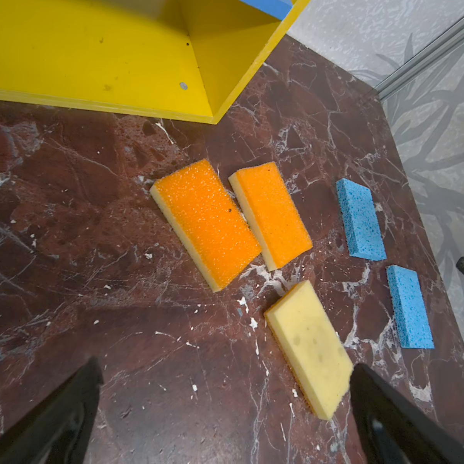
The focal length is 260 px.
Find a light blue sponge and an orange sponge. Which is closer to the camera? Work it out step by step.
Light blue sponge: at (412, 323), depth: about 41.6 cm
Orange sponge: at (190, 195), depth: about 25.6 cm
Compare the depths: 25.6 < 41.6
Closer: orange sponge
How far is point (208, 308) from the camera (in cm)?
25.3
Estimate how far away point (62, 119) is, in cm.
23.3
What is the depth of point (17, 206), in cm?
19.6
